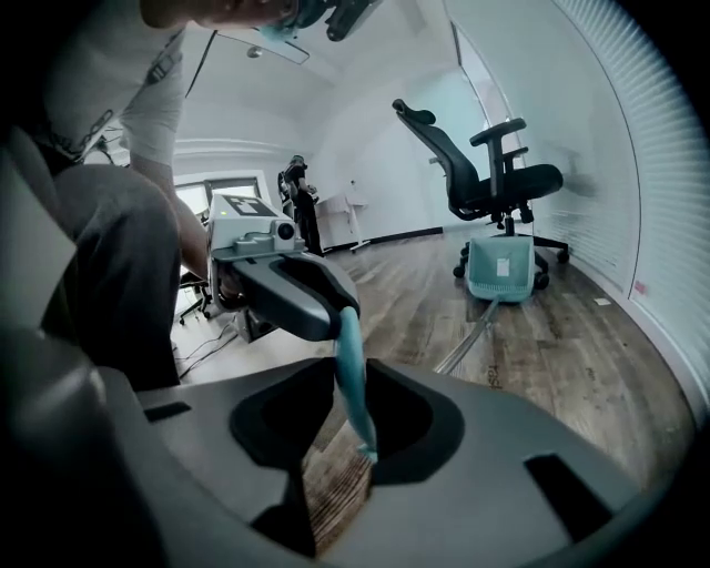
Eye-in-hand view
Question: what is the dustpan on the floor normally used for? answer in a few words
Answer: collecting swept-up dirt

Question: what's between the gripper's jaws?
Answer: a thin teal strip

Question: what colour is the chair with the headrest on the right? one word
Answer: black

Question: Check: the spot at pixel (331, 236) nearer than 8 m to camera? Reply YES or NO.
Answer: YES.

